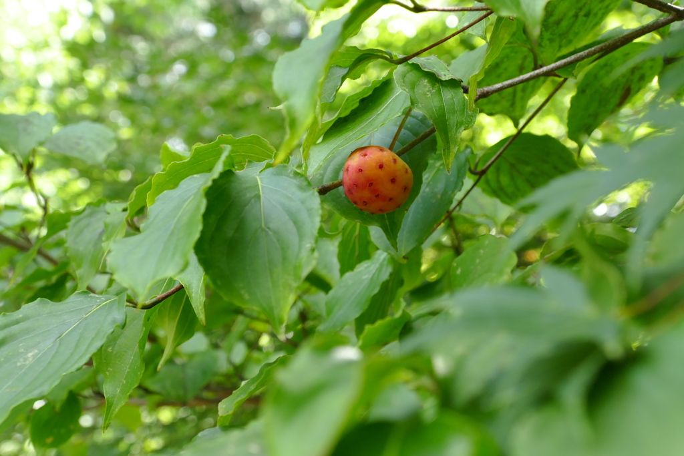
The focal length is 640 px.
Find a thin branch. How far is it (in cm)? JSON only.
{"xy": [578, 57], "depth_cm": 20.6}
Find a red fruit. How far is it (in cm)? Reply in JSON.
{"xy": [376, 179], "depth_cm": 19.2}
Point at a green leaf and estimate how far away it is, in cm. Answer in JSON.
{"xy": [259, 238], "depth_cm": 17.0}
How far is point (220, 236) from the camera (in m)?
0.169
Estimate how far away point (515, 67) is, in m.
0.258
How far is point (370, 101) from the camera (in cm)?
20.3
